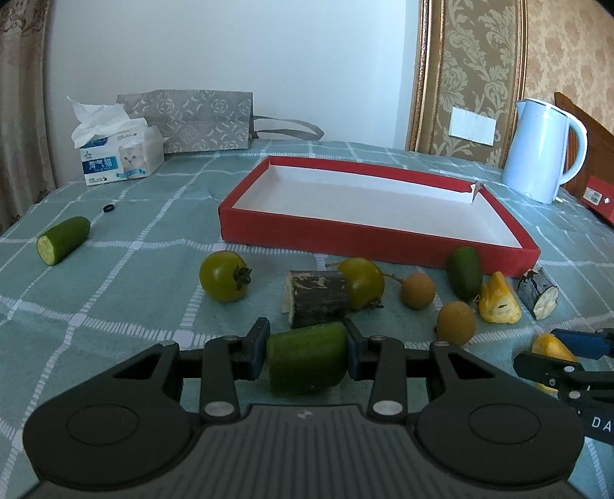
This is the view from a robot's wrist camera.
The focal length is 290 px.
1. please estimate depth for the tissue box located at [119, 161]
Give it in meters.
0.372
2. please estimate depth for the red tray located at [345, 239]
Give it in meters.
0.234
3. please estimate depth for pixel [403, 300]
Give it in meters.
0.197
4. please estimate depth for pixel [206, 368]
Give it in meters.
0.078
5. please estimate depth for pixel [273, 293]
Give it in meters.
0.203
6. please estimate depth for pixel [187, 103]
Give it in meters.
0.460
